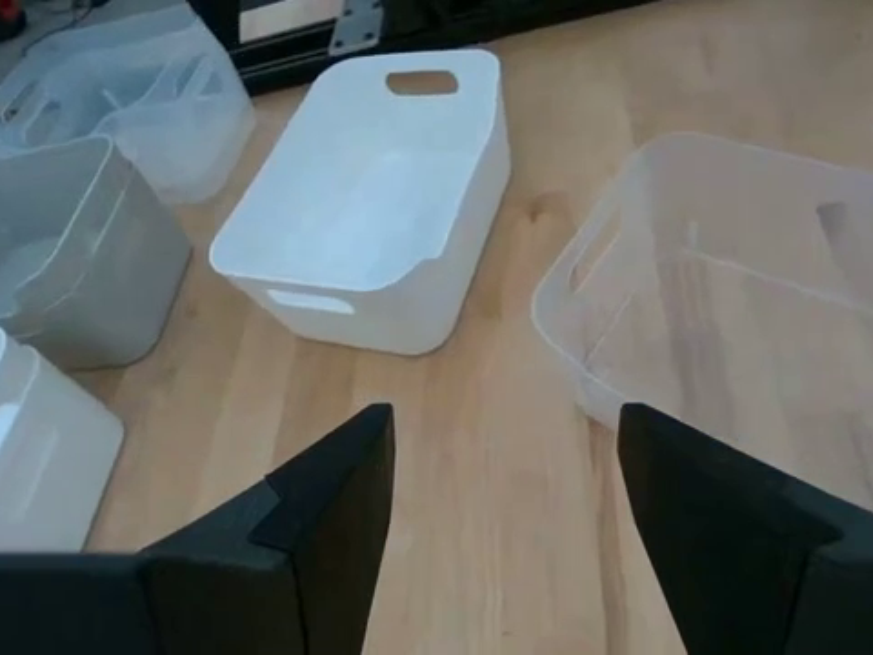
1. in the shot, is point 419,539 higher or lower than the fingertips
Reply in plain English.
Point 419,539 is lower in the shot.
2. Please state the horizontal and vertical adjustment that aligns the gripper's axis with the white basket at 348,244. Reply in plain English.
Move the gripper 3.5 in left and 1.2 in down.
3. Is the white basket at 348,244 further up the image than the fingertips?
Yes.
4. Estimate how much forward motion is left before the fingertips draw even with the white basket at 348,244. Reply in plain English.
About 13.1 in, forward only.
